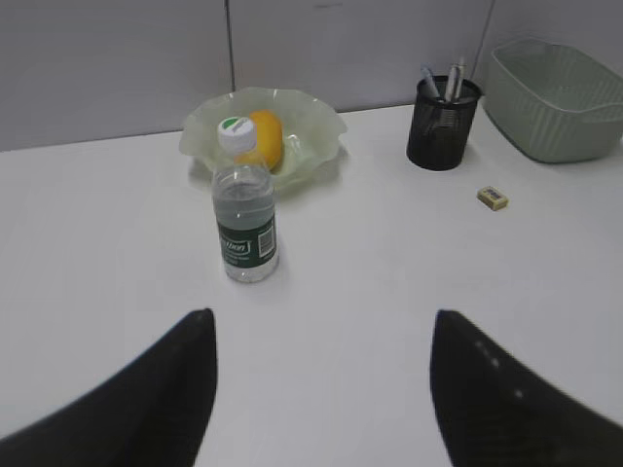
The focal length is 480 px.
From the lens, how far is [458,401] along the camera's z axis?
10.0cm

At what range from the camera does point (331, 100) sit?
75.9 centimetres

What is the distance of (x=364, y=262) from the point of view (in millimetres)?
524

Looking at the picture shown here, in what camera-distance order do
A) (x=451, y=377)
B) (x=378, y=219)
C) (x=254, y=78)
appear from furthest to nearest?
1. (x=254, y=78)
2. (x=378, y=219)
3. (x=451, y=377)

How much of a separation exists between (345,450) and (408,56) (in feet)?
1.89

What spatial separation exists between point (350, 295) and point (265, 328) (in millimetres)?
94

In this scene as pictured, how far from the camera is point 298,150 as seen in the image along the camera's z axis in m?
0.68

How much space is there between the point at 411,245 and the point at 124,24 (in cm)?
45.0

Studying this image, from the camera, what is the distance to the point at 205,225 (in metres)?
0.57

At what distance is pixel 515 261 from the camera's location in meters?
0.53

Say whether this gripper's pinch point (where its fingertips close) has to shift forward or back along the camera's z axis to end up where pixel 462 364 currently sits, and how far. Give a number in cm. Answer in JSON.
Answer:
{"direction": "back", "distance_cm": 2.3}

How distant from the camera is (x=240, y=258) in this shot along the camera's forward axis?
1.557 ft

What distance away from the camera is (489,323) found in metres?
0.46

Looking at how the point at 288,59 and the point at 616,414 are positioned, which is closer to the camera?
the point at 616,414

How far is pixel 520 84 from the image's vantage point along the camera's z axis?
66.5 cm

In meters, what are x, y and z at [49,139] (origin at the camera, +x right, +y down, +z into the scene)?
(-0.371, -0.108, 0.684)

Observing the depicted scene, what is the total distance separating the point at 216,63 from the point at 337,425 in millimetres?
501

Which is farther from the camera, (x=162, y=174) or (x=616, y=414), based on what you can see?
(x=162, y=174)

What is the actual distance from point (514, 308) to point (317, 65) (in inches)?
17.17

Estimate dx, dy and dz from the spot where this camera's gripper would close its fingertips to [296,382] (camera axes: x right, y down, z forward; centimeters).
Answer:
(-1.6, 10.9, 29.5)

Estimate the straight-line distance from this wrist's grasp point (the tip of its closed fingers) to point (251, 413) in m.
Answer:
0.31

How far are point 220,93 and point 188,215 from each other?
217mm

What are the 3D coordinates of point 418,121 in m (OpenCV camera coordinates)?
(0.141, -0.125, 0.633)

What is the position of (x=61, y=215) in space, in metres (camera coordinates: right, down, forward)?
(-0.300, 0.000, 0.579)

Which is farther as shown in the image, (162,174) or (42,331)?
(162,174)

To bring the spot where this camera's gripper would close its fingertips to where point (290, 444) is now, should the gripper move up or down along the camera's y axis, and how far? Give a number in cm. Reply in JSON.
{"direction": "down", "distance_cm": 14.3}

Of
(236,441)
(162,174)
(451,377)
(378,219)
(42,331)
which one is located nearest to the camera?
(451,377)
